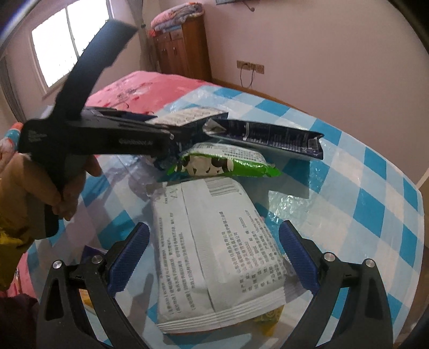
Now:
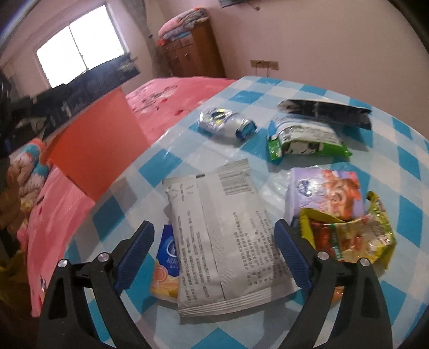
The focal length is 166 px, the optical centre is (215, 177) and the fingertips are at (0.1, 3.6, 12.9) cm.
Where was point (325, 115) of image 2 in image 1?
[257, 139]
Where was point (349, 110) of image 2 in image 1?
[292, 133]
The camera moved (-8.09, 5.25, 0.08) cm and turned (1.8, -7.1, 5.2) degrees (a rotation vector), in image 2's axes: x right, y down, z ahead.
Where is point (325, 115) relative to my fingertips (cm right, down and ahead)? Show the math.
Same point in image 1: (257, 139)
Lens distortion: too large to triangulate
Estimated depth ≈ 17.6 cm
Right of the camera ≈ 14.8 cm
Down from the camera ≈ -8.5 cm
Offset = (right, down, depth) − fingertips = (14.8, -8.5, 17.6) − (0.1, 3.6, 12.9) = (14.7, -12.1, 4.7) cm
Would the fingertips close on that exact spot? no
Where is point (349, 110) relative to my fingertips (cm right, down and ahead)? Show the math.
Same point in image 1: (292, 133)
Lens distortion: too large to triangulate
Estimated depth ≈ 15.4 cm
Right of the camera ≈ 18.0 cm
Down from the camera ≈ -9.1 cm
Offset = (right, down, depth) − fingertips = (18.0, -9.1, 15.4) − (0.1, 3.6, 12.9) = (17.9, -12.7, 2.5) cm
Would the fingertips close on that exact spot? no
